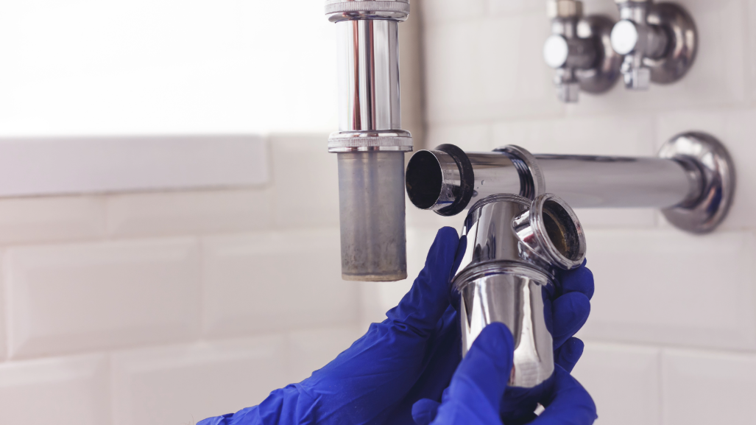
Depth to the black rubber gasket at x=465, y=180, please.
approximately 572 mm
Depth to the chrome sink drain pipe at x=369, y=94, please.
approximately 557 mm
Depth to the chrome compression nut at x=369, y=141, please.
approximately 546 mm
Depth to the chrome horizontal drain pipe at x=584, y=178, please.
approximately 649 mm
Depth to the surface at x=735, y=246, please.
approximately 780 mm
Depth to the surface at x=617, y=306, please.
approximately 850 mm
